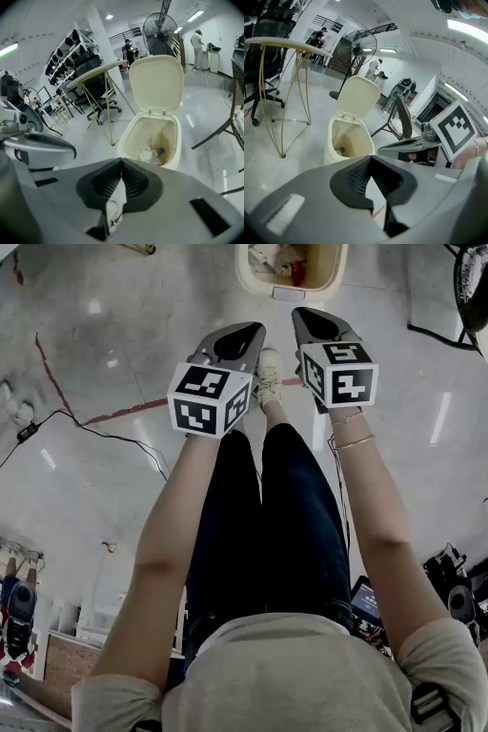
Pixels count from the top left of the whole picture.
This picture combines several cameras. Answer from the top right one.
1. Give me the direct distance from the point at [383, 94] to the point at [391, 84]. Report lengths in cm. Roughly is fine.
About 63 centimetres.
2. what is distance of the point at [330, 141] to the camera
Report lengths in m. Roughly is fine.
About 0.24 metres.
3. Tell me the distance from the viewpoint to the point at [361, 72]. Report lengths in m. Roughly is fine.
About 4.62 metres.
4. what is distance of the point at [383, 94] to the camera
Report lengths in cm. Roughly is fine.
About 332 centimetres.
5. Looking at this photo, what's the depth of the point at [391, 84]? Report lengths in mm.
About 2965 millimetres.
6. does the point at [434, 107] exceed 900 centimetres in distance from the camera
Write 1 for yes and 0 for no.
0
